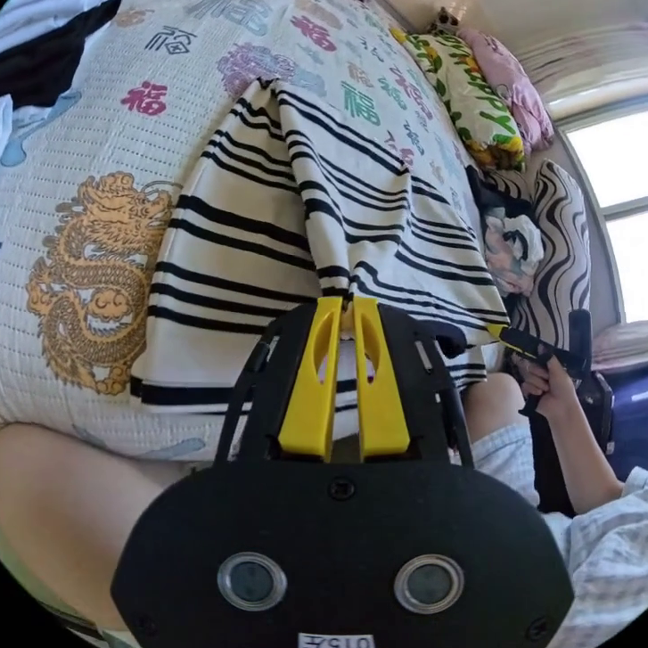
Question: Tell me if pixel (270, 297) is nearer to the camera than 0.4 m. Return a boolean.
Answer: true

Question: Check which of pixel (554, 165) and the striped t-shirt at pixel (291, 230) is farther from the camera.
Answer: pixel (554, 165)

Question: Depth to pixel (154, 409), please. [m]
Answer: about 0.147 m

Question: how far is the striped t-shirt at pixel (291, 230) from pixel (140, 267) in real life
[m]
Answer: about 0.145 m

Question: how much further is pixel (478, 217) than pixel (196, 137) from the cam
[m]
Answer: about 0.521 m

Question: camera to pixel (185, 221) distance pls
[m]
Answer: about 0.178 m

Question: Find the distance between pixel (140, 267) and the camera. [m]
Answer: about 0.164 m

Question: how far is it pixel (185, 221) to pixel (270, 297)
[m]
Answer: about 0.100 m

